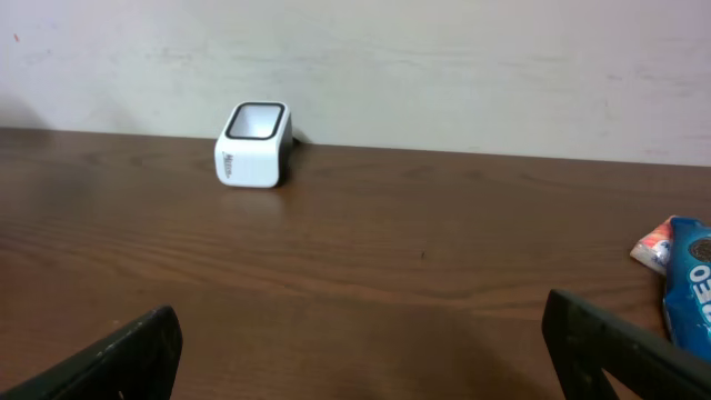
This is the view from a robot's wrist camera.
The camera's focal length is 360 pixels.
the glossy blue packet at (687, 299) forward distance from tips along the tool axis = 0.160 m
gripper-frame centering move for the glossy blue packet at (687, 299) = 0.270 m to the right and 0.123 m down
